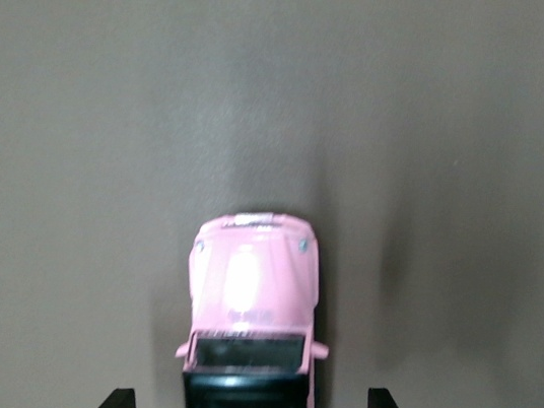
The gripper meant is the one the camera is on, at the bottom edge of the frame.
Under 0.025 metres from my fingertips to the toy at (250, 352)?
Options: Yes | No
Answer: No
